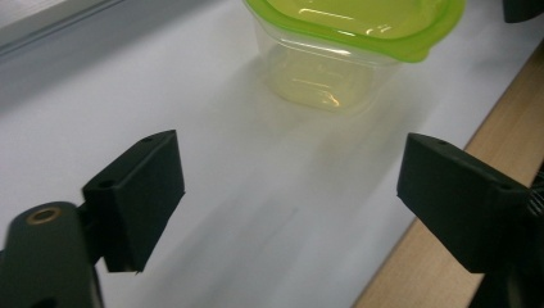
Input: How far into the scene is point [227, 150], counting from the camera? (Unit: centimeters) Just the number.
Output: 15.0
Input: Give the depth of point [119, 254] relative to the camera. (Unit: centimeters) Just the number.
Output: 7.2
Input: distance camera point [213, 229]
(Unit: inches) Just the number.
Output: 5.1
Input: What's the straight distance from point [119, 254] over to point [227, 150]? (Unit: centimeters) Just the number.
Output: 8.4
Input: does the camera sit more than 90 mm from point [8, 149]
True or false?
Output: true
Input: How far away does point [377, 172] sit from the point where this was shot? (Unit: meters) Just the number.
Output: 0.150
